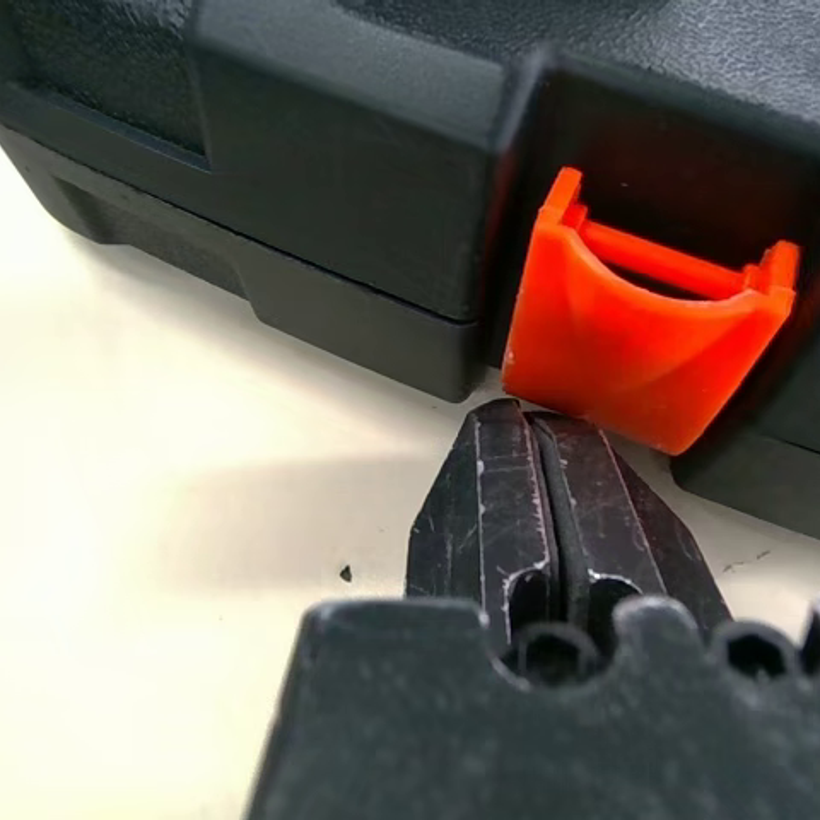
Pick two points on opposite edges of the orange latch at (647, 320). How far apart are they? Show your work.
Actual size ~ 2.5 cm
Opposite edges: (521, 277), (757, 358)
Size in pixels = sqrt((757 - 521)**2 + (358 - 277)**2) = 250 px
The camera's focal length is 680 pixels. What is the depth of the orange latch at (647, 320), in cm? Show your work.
Distance from the camera = focal length * actual size / size in pixels = 680 * 2.5 / 250 = 6.8 cm
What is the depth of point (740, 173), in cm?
6.5
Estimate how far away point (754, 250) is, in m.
0.07
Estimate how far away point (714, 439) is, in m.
0.09
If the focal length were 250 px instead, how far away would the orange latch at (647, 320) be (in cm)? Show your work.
Distance from the camera = focal length * actual size / size in pixels = 250 * 2.5 / 250 = 2.5 cm
